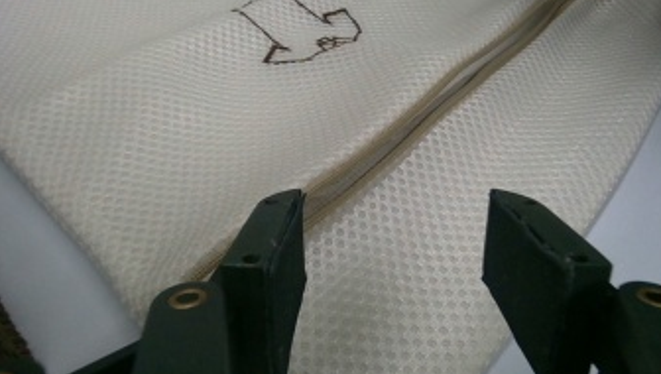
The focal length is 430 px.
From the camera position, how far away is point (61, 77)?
194mm

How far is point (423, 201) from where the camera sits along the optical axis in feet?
0.502

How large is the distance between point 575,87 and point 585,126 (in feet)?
0.085

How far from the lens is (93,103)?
0.585 ft

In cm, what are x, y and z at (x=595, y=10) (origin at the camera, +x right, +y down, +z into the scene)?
(14.9, -9.9, 23.5)

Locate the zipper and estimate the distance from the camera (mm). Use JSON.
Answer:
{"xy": [427, 123], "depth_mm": 175}

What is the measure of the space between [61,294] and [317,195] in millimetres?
86

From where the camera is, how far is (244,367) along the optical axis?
2.84 inches

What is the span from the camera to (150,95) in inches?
7.11

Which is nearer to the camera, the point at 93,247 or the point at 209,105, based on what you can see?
the point at 93,247

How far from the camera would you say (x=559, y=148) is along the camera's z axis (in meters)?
0.173

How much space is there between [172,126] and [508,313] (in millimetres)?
141

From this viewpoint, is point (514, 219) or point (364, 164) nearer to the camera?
point (514, 219)

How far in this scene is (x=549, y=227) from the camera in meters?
0.081

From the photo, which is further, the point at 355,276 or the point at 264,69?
the point at 264,69

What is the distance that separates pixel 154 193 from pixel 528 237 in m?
0.126

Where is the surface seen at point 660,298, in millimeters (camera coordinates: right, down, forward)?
(53, 18, 65)

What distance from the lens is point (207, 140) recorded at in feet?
0.563
